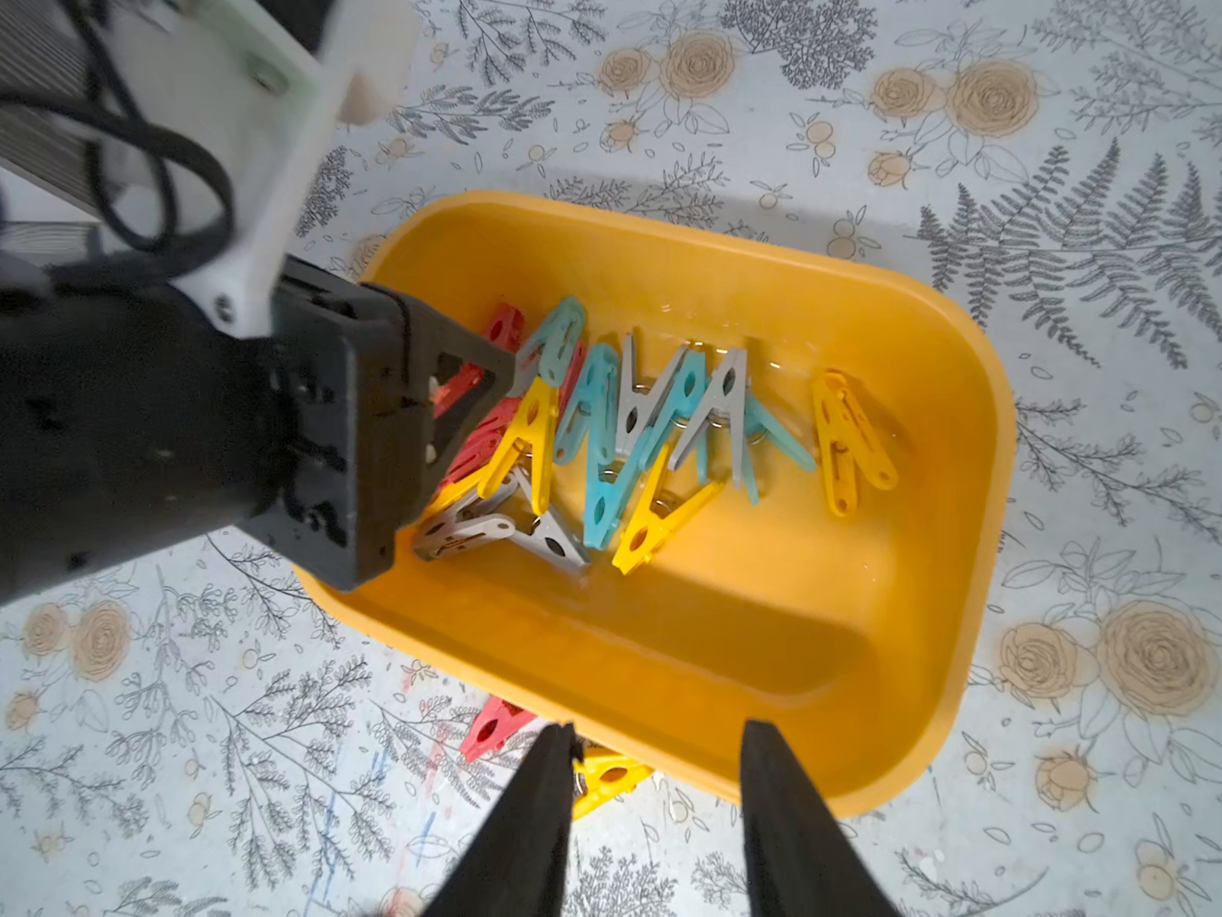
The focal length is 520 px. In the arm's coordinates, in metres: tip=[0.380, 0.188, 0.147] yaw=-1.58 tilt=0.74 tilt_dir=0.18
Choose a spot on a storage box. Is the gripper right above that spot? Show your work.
Storage box: at (939, 399)
Spot straight below the gripper: (710, 668)
Gap right in the picture ≈ 0.090 m
Gap up in the picture ≈ 0.095 m
Picture right, in the arm's axes = (cos(yaw), sin(yaw)) = (cos(-1.58), sin(-1.58)) = (-0.009, -1.000)
Picture up, in the arm's axes = (-sin(yaw), cos(yaw)) = (1.000, -0.009)
Move = gap right × picture right + gap up × picture up = 0.090 × (-0.009, -1.000) + 0.095 × (1.000, -0.009) = (0.094, -0.091) m
Target = tip + move = (0.380, 0.188) + (0.094, -0.091) = (0.474, 0.097) m
Length of the move = √(0.094² + (-0.091)²) = 0.131 m
Lined up (within 0.02 m)? 0.131 ≥ 0.02, so no
